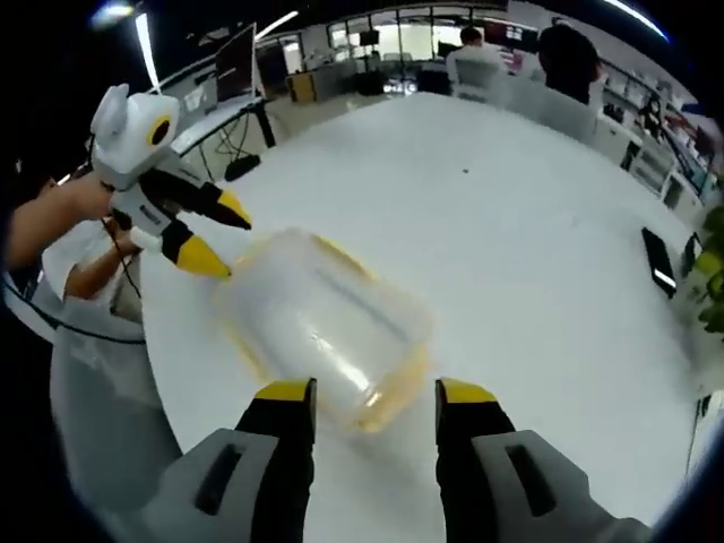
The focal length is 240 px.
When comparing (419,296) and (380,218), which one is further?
(380,218)

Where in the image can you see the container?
(322, 328)

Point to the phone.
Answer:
(660, 260)

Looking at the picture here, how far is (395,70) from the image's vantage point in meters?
3.362

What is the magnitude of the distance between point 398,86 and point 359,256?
4744 millimetres

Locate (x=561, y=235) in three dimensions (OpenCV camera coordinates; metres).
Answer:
(0.272, -0.057, 0.261)

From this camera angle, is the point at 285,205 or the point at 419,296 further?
the point at 285,205

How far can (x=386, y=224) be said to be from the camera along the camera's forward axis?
0.995 feet

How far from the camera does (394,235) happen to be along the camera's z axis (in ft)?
0.952

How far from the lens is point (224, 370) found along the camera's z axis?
21.0 centimetres

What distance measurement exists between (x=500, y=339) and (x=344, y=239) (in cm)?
21.3

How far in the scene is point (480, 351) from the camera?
195 mm

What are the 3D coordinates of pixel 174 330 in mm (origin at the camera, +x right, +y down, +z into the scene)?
(-277, 78, 247)

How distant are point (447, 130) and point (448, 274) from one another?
43.9 cm

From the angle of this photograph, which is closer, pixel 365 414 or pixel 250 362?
pixel 365 414

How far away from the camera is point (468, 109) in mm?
621

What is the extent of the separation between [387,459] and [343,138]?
600 millimetres

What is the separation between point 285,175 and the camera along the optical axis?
16.85 inches

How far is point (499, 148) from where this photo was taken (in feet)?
1.378
